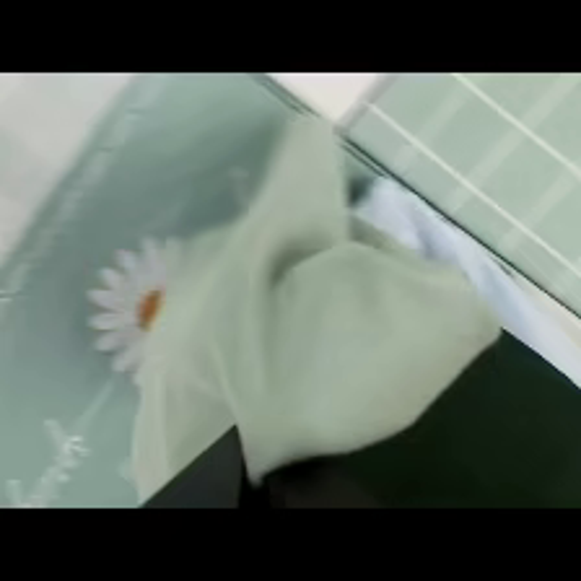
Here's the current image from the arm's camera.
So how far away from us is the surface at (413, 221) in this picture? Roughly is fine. 44 cm from the camera.
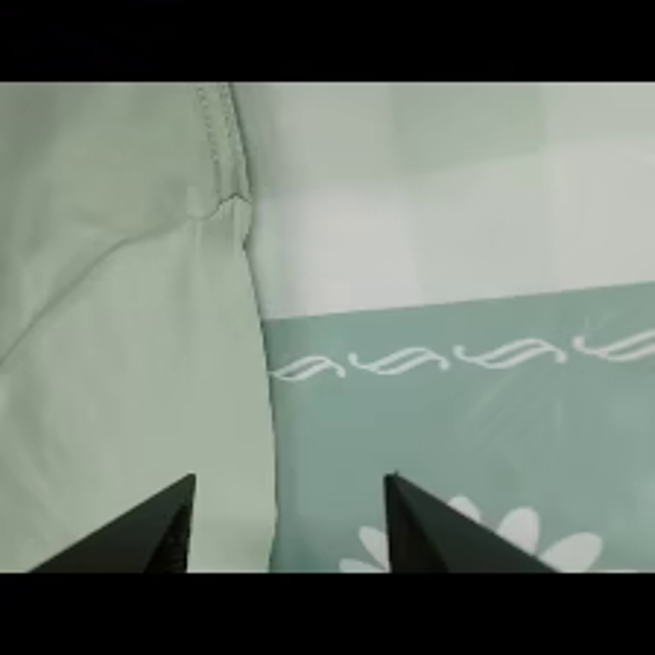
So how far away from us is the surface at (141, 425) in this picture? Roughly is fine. 28 cm from the camera.
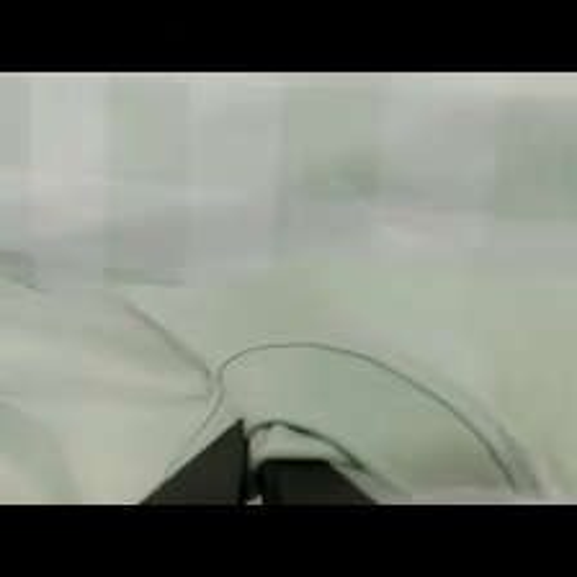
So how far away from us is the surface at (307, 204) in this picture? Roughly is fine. 23 cm from the camera.
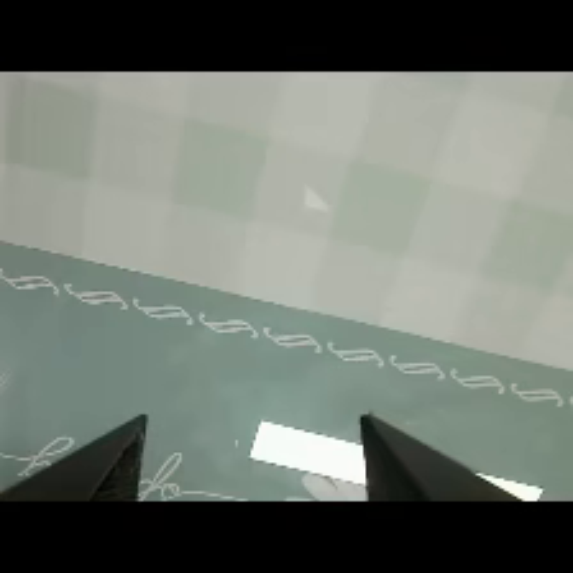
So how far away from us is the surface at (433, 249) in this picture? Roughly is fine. 30 cm from the camera.
